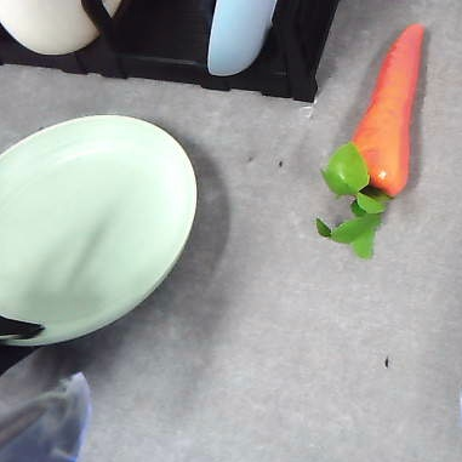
Distance from the claw tips to the blue plate located at (237, 29) is estimated at 25.2 centimetres.
From the current fingertip position, the rack located at (163, 55) is reached by moving 9.1 centimetres left, 8.8 centimetres up and 35.6 centimetres forward.
To face the cream-white plate located at (46, 24) head-on, the hand should translate 15.8 centimetres left and 10.5 centimetres up.
